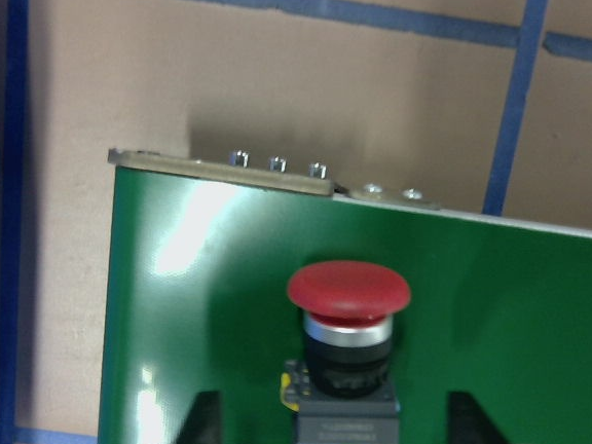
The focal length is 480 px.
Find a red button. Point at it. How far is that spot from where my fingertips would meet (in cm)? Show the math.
Where the fingertips would meet: pixel (339, 410), depth ≈ 16.0 cm
Red button: pixel (358, 293), depth ≈ 16.1 cm
Ahead = object depth − fingertip depth = 16.1 − 16.0 = 0.1 cm
Right of the fingertips ≈ 0.6 cm
Down from the fingertips ≈ -3.9 cm
Total distance = √(ahead² + right² + down²) = √(0.1² + 0.6² + (-3.9)²) = 3.9 cm
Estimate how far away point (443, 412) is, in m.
0.187
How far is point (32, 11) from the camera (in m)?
0.223
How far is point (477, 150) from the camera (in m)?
0.234
